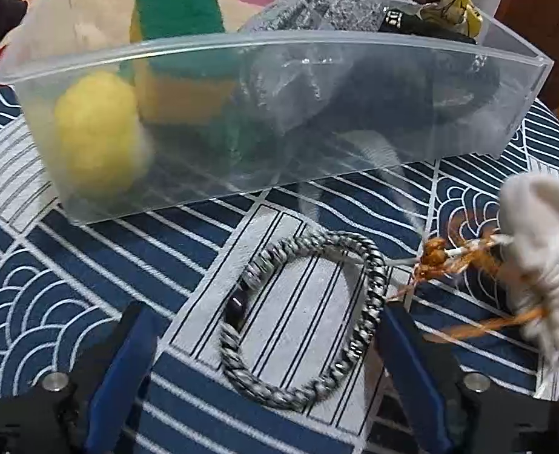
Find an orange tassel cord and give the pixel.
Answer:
(449,261)

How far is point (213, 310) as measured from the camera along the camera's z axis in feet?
0.416

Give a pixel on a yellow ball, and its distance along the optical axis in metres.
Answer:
(94, 135), 0.105 metres

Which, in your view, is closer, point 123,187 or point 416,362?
point 416,362

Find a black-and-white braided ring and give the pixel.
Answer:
[303,316]

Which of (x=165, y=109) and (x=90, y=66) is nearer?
(x=90, y=66)

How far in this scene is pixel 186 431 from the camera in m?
0.101

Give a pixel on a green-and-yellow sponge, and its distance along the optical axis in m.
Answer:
[178,10], 0.123 m

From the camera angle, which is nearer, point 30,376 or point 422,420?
point 422,420

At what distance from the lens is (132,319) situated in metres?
0.096

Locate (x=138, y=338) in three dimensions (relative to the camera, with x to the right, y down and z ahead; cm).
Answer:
(-3.9, 3.1, 9.5)

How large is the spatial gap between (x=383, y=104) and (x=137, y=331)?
0.404ft

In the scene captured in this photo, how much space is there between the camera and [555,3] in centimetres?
131.4

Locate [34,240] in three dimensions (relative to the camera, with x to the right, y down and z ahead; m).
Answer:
(-0.099, 0.006, 0.127)

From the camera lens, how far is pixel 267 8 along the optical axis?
14.7cm

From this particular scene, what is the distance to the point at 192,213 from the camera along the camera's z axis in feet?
0.489

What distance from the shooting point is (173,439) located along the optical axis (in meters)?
0.098

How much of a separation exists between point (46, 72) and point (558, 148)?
0.334 m

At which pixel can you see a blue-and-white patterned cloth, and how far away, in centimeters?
(24, 293), 11.4 centimeters

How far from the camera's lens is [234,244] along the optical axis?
144 millimetres

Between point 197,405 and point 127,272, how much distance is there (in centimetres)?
5.5

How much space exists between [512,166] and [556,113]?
4.151ft
